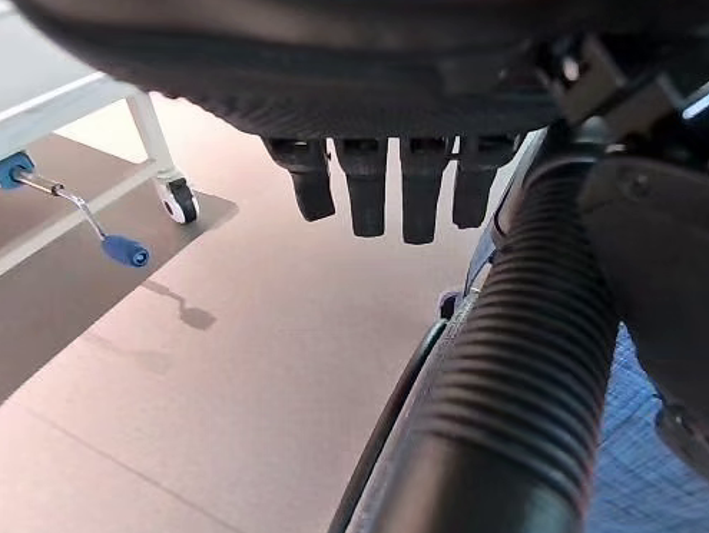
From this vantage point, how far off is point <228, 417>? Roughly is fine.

Approximately 78 centimetres

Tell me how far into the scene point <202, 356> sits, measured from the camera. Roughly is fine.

Approximately 87 centimetres

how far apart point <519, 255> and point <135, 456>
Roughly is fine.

Approximately 83 centimetres

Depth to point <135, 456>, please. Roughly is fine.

Approximately 74 centimetres

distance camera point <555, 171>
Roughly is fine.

Approximately 7 centimetres

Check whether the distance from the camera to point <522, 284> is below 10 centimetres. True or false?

True

